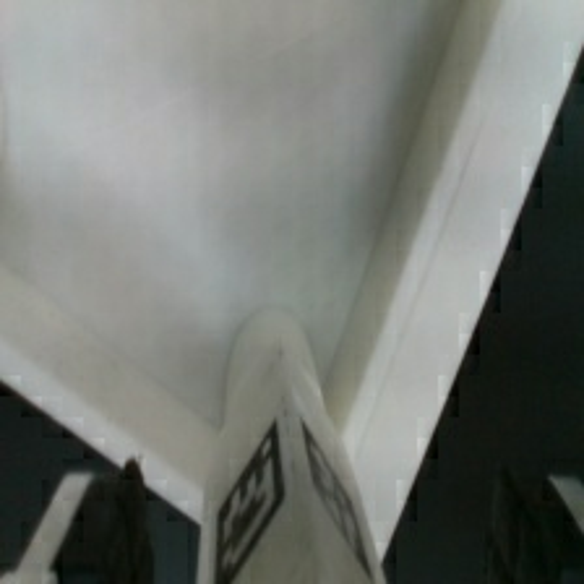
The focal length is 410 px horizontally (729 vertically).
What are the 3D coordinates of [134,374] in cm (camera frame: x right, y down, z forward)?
(-5.9, 1.8, 15.1)

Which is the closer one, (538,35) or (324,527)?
(324,527)

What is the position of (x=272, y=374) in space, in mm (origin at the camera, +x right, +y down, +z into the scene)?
(-7, 14, 119)

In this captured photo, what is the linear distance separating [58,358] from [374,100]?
116 millimetres

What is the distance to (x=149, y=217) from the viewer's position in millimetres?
144

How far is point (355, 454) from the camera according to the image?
0.453ft

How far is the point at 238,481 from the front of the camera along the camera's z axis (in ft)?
0.341

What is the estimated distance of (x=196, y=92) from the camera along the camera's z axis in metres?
0.140

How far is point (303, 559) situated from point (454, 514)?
129 millimetres

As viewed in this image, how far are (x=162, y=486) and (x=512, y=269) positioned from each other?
0.453ft

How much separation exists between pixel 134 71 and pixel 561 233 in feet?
0.538

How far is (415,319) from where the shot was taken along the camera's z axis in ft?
0.437

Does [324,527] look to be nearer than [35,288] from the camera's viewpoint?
Yes

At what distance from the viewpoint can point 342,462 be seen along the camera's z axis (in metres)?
0.119

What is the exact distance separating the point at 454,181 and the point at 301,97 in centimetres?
5.4

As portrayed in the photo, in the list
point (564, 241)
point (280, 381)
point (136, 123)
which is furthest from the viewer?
point (564, 241)

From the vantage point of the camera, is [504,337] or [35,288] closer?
[35,288]

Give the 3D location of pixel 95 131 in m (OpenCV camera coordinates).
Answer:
(-0.067, -0.029, 0.138)

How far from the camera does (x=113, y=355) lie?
0.491 ft

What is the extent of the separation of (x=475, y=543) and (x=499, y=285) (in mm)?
67

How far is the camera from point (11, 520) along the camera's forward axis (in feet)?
0.510

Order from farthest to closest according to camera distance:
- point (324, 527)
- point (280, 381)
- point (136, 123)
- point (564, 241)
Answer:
point (564, 241) > point (136, 123) > point (280, 381) > point (324, 527)

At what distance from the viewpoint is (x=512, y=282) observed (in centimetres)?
16.5
